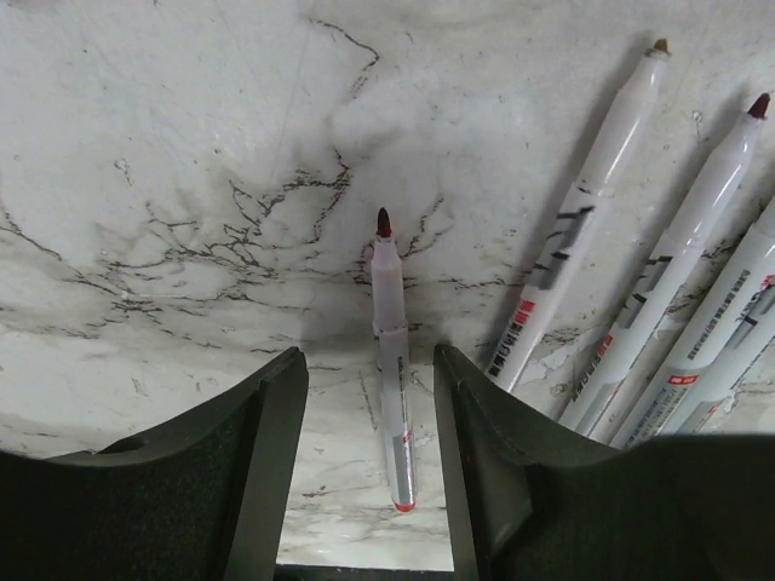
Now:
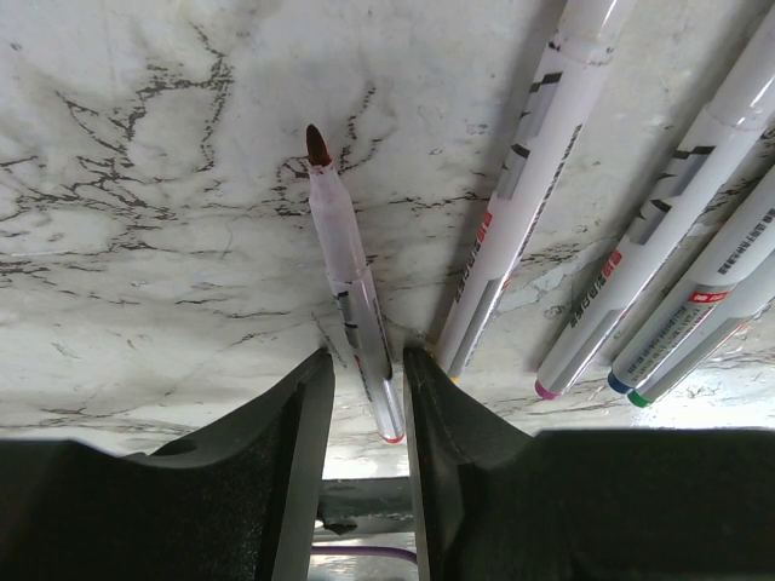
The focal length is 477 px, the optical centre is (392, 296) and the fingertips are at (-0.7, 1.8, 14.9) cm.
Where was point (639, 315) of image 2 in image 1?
[630, 399]
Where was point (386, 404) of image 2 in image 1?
[405, 463]
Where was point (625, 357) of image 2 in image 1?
[619, 438]
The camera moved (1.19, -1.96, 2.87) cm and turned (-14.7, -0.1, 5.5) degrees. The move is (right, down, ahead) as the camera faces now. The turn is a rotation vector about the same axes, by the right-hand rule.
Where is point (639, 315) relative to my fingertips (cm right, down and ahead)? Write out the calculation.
Same point in image 1: (630, 399)
Lens distortion: small
Corrected for the turn = (630, 399) rotated by (14.7, 0.1, -5.5) degrees = (630, 252)
Parallax in y = 252 - 315 = -63 px
Pixels from centre = 252 - 296 = -44 px
Depth = (focal length * move down - pixels from centre * move ahead) / parallax = (477 * (-1.96) - (-44) * 2.87) / (-63) = (-934.92 - (-126.28)) / (-63) = -808.64 / (-63) = 12.8 cm
Right of the camera = (x - centre x) * depth / focal length = (639 - 392) * 12.8 / 477 = 6.6 cm
Down from the camera = (y - centre y) * depth / focal length = (315 - 296) * 12.8 / 477 = 0.5 cm
Offset = (right, down, depth) - fingertips = (6.6, 0.5, 12.8) - (-0.7, 1.8, 14.9) = (7.3, -1.3, -2.1) cm
Between the fingers? no
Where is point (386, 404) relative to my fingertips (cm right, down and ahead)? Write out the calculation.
Same point in image 1: (405, 463)
Lens distortion: small
Corrected for the turn = (405, 463) rotated by (14.7, 0.1, -5.5) degrees = (415, 333)
Parallax in y = 333 - 404 = -71 px
Pixels from centre = 333 - 296 = 37 px
Depth = (focal length * move down - pixels from centre * move ahead) / parallax = (477 * (-1.96) - 37 * 2.87) / (-71) = (-934.92 - 106.19) / (-71) = -1041.11 / (-71) = 14.7 cm
Right of the camera = (x - centre x) * depth / focal length = (386 - 392) * 14.7 / 477 = -0.2 cm
Down from the camera = (y - centre y) * depth / focal length = (404 - 296) * 14.7 / 477 = 3.3 cm
Offset = (right, down, depth) - fingertips = (-0.2, 3.3, 14.7) - (-0.7, 1.8, 14.9) = (0.5, 1.5, -0.2) cm
Between the fingers? yes
